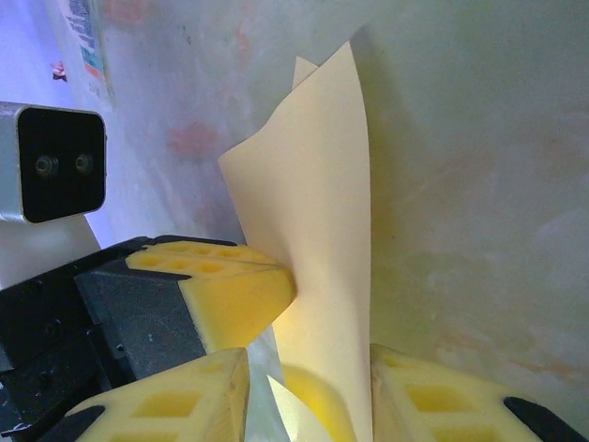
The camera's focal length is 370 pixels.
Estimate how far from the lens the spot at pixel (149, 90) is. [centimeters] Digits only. 23.4
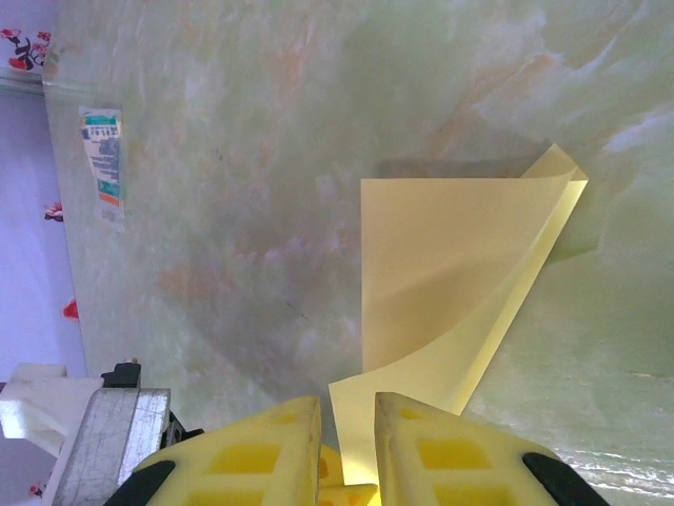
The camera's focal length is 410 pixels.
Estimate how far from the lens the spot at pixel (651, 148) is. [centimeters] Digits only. 10.9
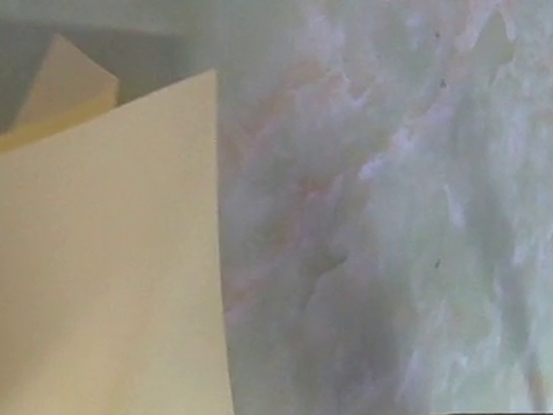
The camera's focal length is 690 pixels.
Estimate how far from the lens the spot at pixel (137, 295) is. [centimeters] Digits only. 16.1
